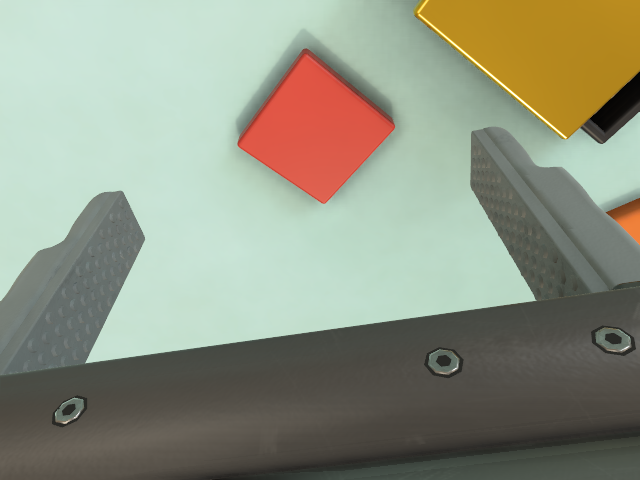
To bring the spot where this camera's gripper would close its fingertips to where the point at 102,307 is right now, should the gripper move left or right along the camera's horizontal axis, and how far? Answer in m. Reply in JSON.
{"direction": "left", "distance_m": 0.052}

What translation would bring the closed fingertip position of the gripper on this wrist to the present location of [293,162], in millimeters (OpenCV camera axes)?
(-6, -21, 78)

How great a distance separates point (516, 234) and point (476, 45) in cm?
9.9

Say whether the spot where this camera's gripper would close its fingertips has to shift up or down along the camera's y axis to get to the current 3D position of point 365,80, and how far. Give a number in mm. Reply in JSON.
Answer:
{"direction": "up", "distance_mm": 57}

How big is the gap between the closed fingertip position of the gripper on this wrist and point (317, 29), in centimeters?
9.1

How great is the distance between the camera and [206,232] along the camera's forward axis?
265mm

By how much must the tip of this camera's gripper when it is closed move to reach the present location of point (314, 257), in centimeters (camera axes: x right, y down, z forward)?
(0.4, 2.7, 12.5)

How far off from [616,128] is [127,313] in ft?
0.946

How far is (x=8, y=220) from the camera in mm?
257

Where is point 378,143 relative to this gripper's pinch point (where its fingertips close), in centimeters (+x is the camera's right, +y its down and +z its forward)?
(3.5, -2.9, 7.3)

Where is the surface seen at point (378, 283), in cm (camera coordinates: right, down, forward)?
(3.6, 2.7, 29.0)

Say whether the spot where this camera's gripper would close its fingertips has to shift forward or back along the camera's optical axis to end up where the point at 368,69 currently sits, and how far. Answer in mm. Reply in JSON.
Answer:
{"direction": "forward", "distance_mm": 62}

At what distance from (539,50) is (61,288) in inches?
7.25

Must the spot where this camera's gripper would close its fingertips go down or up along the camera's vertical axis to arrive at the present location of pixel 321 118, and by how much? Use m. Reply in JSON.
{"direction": "up", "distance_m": 0.039}

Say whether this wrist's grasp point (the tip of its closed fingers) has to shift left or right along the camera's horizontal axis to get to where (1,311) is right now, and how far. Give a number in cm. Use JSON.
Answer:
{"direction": "left", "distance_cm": 6.5}

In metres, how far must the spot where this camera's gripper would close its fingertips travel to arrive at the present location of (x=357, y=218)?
0.113

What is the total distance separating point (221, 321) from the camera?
30.6 centimetres

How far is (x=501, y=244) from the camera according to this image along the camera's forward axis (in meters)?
0.274

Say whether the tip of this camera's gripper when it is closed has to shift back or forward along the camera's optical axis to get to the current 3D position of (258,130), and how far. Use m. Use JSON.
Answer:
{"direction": "forward", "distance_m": 0.068}

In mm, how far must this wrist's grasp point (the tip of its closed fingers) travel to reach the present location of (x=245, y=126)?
91
